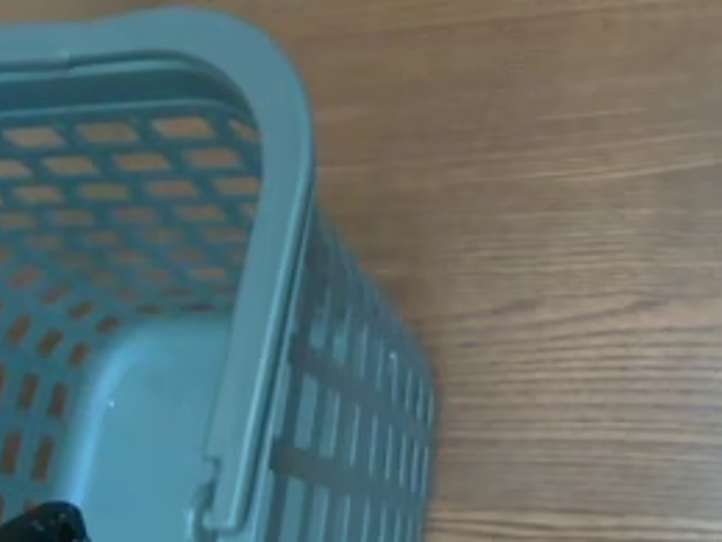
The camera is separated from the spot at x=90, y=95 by 35.2 cm.
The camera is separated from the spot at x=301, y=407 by 32.5 cm.
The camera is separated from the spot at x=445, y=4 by 64.3 cm.
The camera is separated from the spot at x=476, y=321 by 54.9 cm.
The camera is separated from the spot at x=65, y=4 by 70.9 cm.
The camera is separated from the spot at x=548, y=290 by 53.6 cm.
